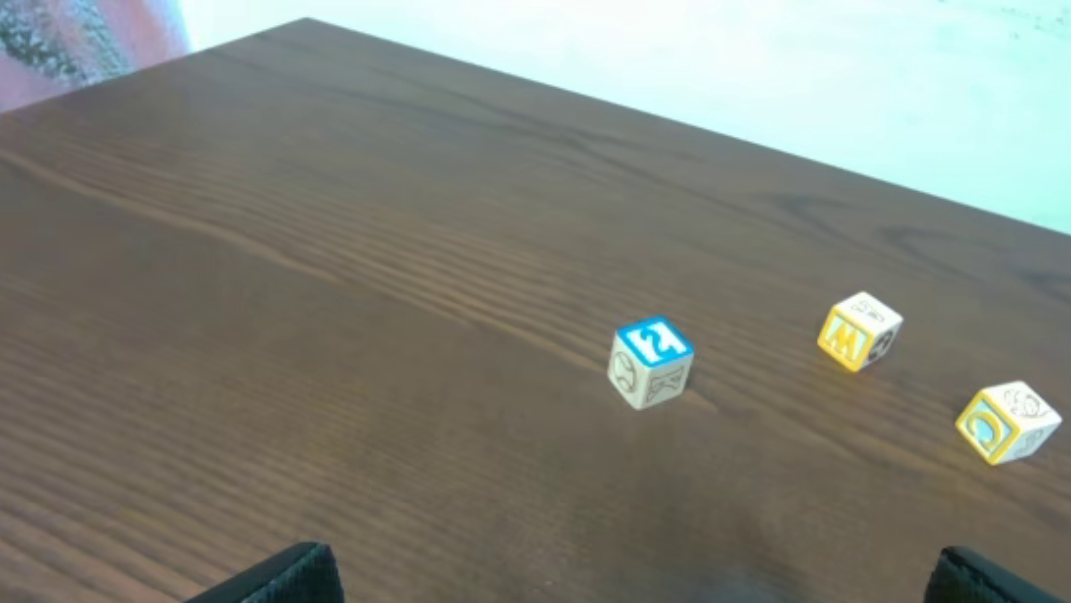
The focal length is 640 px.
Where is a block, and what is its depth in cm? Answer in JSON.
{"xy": [651, 354], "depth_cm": 30.3}
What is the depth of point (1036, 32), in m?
0.504
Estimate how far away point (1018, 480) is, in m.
0.324
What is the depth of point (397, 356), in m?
0.319
